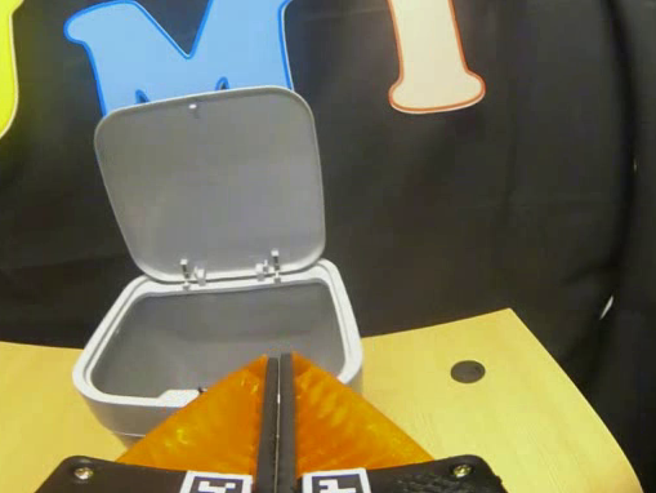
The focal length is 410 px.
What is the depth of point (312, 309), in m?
0.388
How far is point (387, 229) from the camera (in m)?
0.655
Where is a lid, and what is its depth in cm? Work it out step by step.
Position in the image: (206, 158)
Endpoints: (111, 201), (320, 172)
Apparent span = sqrt((320 - 111)^2 + (201 - 172)^2) = 211 px
True span: about 18.8 cm
Distance = focal length * true span / apparent span = 410 * 18.8 / 211 = 36.5 cm
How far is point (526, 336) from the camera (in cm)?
55.6
